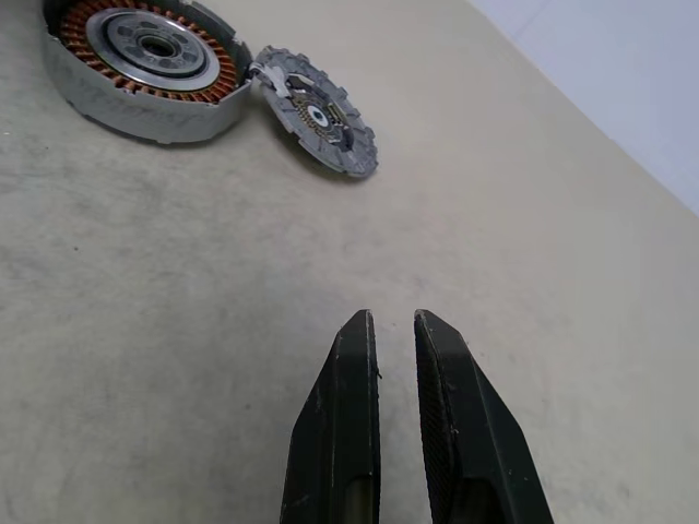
how far between the lid seen at x=318, y=112 and the point at x=316, y=82
Options: 7.2 cm | 4.1 cm | 2.4 cm
Answer:
2.4 cm
How far off is the lid seen at x=318, y=112 from whoever took this picture?
Options: 23.2 cm | 43.7 cm
Answer:
23.2 cm
the point at x=672, y=176 or the point at x=316, y=82 nearer to camera
Options: the point at x=672, y=176 | the point at x=316, y=82
Answer:
the point at x=316, y=82
checking depth order, the point at x=368, y=219 or the point at x=165, y=242 nearer the camera?
Options: the point at x=165, y=242 | the point at x=368, y=219
Answer:
the point at x=165, y=242
Quick one: the point at x=437, y=264 nearer the lens than the point at x=194, y=466?
Options: No | Yes
Answer:
No
Please tell me the depth of the point at x=103, y=331 as seen from the camera.
Options: 13.3 cm | 27.9 cm
Answer:
13.3 cm
